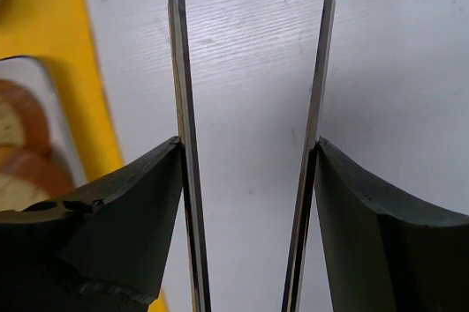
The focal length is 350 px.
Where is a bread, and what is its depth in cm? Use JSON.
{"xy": [12, 115], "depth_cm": 28.1}
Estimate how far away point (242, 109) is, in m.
0.30
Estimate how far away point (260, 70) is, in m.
0.30
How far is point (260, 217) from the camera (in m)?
0.32
